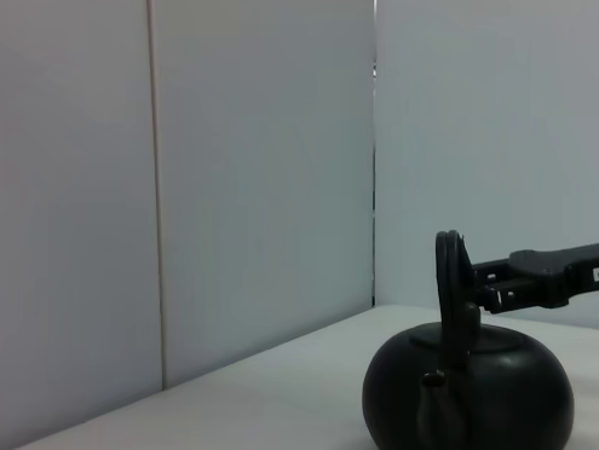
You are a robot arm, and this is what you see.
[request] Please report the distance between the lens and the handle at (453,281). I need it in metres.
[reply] 0.438 m
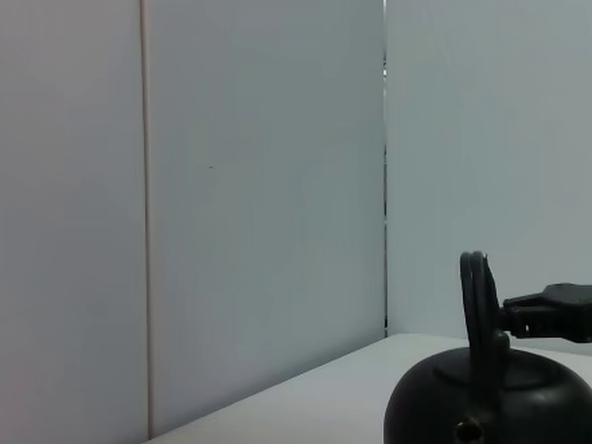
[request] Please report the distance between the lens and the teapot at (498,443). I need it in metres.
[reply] 0.420 m
